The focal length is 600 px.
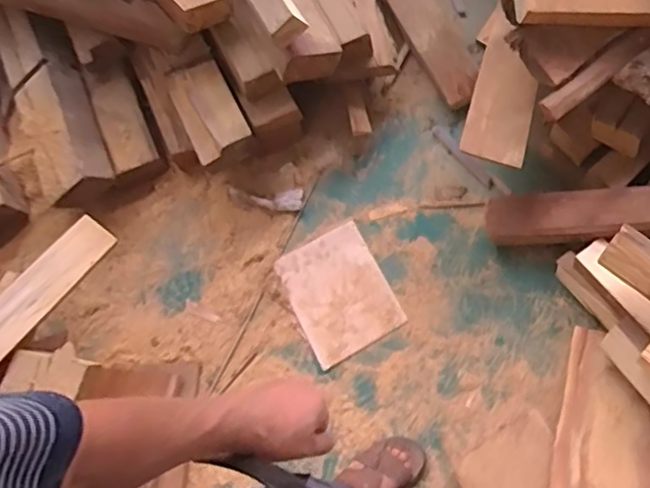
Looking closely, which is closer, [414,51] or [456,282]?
[456,282]

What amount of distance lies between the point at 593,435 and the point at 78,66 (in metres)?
1.482

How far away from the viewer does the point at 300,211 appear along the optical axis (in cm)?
157.0

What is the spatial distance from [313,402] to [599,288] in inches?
32.62

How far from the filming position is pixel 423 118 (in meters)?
1.564

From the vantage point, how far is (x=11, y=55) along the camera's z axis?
1.606 metres

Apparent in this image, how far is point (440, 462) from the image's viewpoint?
53.36 inches

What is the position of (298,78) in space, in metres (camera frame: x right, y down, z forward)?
(-0.058, -0.379, 1.361)

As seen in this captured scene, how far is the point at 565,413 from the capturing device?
1250 millimetres

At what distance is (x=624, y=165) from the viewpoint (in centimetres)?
134.6

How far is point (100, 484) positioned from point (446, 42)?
54.24 inches

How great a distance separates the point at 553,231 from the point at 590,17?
0.490 meters

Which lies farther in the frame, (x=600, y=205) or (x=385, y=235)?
(x=385, y=235)

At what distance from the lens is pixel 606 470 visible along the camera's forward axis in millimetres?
1196

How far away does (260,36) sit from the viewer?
4.559ft

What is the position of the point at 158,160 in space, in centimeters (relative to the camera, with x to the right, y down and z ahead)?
(-39.9, -21.5, 157.4)

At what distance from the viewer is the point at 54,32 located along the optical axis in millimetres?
1552

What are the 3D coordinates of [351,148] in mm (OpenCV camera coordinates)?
(74, -255, 1580)

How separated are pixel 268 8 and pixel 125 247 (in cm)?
71.2

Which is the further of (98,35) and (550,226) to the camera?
(98,35)

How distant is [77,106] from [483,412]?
116.4 cm

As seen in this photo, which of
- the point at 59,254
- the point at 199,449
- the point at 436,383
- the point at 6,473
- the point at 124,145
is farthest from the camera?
the point at 124,145

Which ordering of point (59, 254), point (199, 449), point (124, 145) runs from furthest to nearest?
point (124, 145), point (59, 254), point (199, 449)
